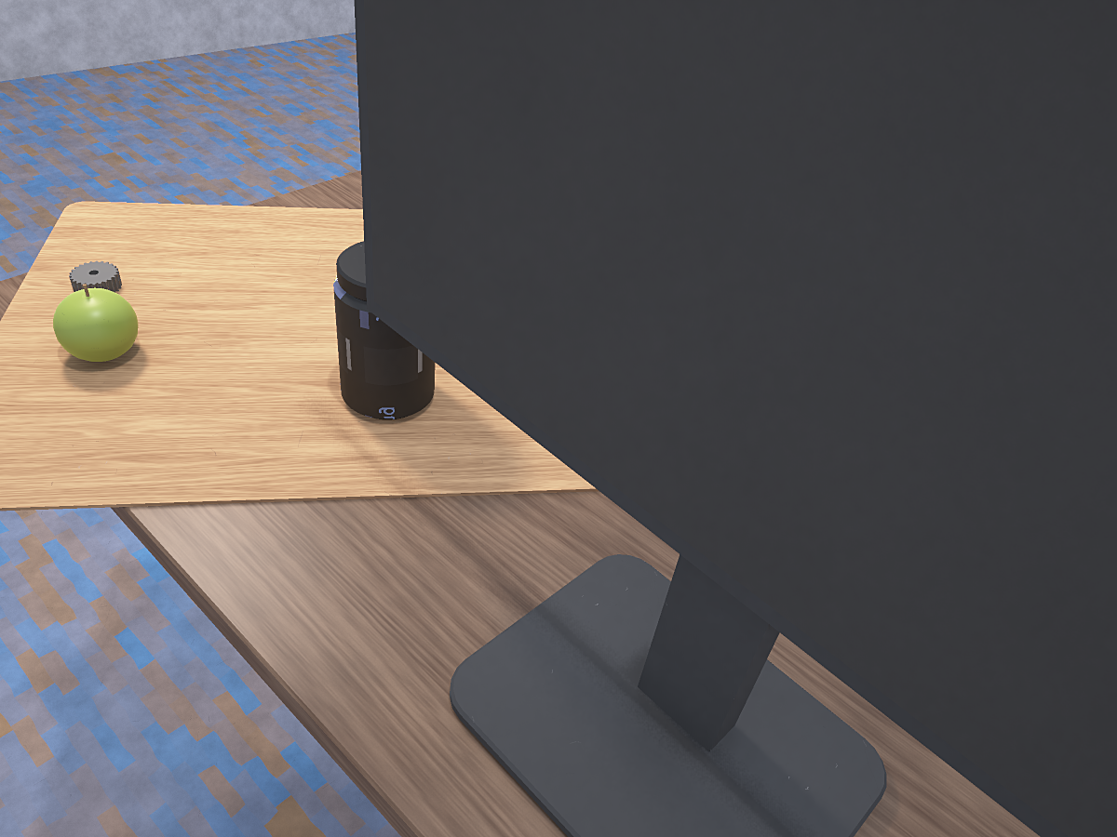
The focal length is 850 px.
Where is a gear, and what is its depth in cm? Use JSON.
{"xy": [96, 276], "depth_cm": 74.9}
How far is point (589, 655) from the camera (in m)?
0.524
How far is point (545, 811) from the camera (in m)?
0.456
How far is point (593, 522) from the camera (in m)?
0.621
